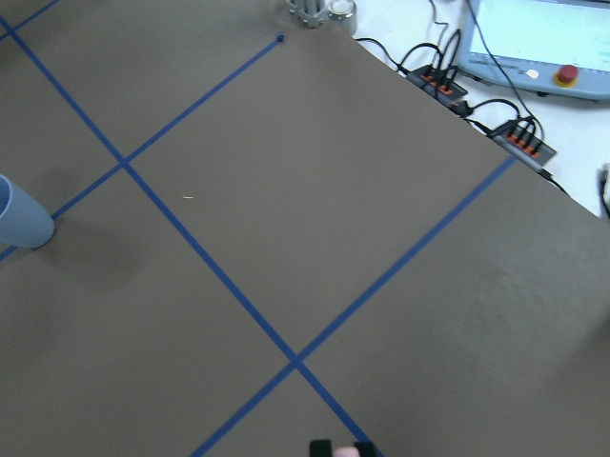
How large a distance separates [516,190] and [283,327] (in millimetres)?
352

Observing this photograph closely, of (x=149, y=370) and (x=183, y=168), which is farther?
(x=183, y=168)

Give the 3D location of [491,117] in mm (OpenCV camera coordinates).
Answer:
(307, -182, 732)

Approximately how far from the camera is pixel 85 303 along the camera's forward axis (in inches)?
23.10

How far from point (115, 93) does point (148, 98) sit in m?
0.059

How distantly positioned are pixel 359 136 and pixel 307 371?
33.4 centimetres

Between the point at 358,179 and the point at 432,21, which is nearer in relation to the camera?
the point at 358,179

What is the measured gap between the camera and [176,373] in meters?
0.539

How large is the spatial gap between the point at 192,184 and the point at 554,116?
591mm

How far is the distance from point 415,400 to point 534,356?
146 millimetres

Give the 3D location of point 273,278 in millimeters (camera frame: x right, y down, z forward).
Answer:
(-43, 67, 572)

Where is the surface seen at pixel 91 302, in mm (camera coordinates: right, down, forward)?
(-285, 100, 586)

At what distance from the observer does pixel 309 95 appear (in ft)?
2.221

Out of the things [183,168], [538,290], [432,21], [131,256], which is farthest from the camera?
[432,21]

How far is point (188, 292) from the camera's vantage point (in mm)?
577

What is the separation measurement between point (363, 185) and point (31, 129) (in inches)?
21.32

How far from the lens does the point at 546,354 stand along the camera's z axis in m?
0.503

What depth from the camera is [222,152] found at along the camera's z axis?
654 millimetres

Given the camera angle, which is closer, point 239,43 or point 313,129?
point 313,129

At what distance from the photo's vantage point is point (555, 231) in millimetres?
556

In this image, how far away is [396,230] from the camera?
22.80 inches

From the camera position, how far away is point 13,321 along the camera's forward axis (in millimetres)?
587

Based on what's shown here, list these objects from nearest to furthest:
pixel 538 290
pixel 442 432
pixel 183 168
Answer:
pixel 442 432 < pixel 538 290 < pixel 183 168
